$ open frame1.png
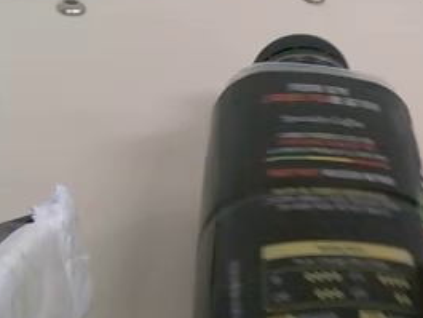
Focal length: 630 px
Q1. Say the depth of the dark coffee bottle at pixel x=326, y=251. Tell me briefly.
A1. The depth is 125 mm.

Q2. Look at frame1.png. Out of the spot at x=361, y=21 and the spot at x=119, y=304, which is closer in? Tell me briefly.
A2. the spot at x=119, y=304

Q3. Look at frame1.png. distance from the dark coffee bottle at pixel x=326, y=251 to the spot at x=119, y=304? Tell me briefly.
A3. 93 mm

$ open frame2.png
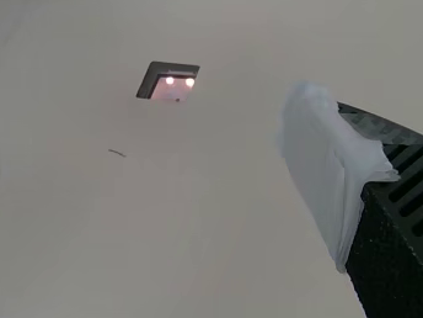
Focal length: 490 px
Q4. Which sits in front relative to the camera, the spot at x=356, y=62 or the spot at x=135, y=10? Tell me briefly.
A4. It's the spot at x=356, y=62.

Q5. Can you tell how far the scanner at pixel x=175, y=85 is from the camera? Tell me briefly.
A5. Looks like 523 mm.

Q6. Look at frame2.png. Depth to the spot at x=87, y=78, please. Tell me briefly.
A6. 559 mm or so.

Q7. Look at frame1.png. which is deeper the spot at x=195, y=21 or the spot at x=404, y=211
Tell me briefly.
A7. That's the spot at x=195, y=21.

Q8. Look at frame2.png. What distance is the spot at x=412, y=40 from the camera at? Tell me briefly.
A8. Its depth is about 476 mm.

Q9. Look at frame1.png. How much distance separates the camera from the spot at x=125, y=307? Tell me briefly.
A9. About 196 mm from the camera.

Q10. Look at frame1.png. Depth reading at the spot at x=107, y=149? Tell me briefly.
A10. Roughly 252 mm.

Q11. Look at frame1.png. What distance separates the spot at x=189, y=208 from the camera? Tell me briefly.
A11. Approximately 231 mm.

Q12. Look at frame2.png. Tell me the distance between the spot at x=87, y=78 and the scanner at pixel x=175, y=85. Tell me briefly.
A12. The distance is about 114 mm.

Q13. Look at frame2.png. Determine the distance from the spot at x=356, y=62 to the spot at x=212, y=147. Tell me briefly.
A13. 165 mm or so.

